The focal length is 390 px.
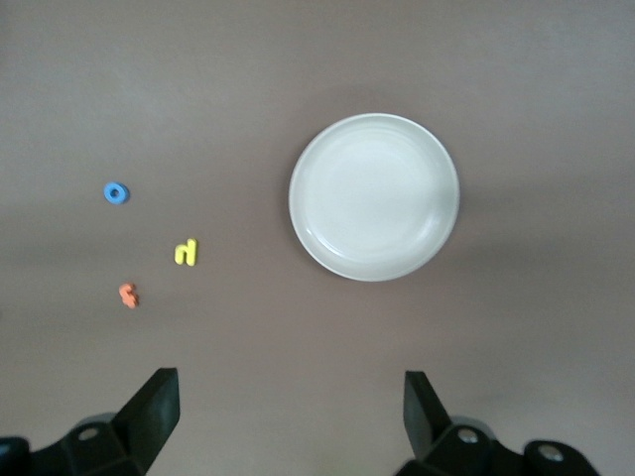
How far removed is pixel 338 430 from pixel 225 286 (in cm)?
27.4

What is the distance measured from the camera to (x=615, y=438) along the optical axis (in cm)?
56.6

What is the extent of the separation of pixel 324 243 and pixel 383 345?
0.17 m

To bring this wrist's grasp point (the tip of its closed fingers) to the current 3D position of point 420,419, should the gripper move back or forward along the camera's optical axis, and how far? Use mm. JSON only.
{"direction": "back", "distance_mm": 40}

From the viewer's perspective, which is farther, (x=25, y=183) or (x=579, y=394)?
(x=579, y=394)

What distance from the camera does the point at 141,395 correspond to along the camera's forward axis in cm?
12.6

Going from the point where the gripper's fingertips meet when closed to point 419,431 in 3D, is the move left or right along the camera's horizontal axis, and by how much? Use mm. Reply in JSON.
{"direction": "right", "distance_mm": 44}

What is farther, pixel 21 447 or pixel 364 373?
pixel 364 373

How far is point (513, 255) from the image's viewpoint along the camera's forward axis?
0.49 m

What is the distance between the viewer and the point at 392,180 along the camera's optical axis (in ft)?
1.52

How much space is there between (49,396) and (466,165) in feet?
2.14

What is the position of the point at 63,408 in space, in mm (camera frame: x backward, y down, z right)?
(-550, 244, -372)

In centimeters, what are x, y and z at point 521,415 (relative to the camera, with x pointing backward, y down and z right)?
(-55.5, 25.6, 29.4)

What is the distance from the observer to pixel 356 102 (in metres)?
0.44

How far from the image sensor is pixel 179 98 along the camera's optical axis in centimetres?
44.1

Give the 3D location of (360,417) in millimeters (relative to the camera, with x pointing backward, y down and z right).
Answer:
(-555, 259, 59)

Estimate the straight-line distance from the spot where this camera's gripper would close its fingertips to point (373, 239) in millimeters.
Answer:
333

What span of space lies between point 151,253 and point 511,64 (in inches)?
19.24

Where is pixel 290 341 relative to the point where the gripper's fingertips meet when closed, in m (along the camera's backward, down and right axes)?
(-0.360, 0.080, -0.030)

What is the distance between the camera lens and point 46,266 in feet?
1.62

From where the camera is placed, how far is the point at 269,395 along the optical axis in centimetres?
54.6

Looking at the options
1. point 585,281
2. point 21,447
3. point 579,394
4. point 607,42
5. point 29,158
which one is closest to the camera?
point 21,447

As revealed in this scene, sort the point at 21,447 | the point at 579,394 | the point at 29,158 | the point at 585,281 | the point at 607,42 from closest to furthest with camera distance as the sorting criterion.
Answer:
1. the point at 21,447
2. the point at 607,42
3. the point at 29,158
4. the point at 585,281
5. the point at 579,394

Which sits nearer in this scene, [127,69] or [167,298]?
[127,69]

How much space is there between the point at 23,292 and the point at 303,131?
0.42 metres

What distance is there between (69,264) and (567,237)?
25.22 inches

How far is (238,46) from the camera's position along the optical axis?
42.7 centimetres
